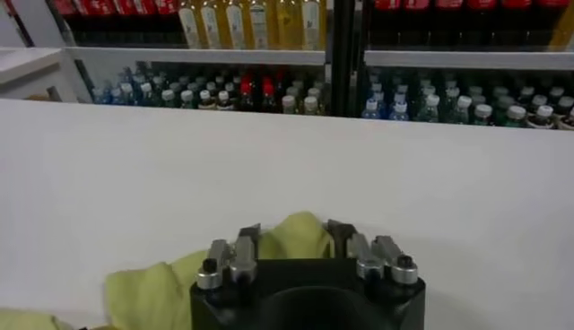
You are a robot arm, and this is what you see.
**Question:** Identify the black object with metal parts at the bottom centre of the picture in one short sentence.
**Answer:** It is the gripper that the camera is mounted with.

**Question:** From this vantage point, how far off is the point at <153, 288>, in cm? No need to be exact. Leave out the unit.
**Answer:** 20

**Question:** Give me the range from the camera to point <327, 204>. Give it in cm. No need to be exact. Leave out the unit.
**Answer:** 26

**Question:** How far back from the lens is point <30, 139>, in cm? No need to be exact. Leave out the unit.
**Answer:** 38

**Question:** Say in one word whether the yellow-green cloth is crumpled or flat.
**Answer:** Crumpled

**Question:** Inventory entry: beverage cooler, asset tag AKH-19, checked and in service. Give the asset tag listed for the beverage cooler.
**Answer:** AKH-19

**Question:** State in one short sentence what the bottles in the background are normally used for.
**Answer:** They are used to hold drinks.

**Question:** which one is more distant point <158, 69> or point <383, 201>
**Answer:** point <158, 69>

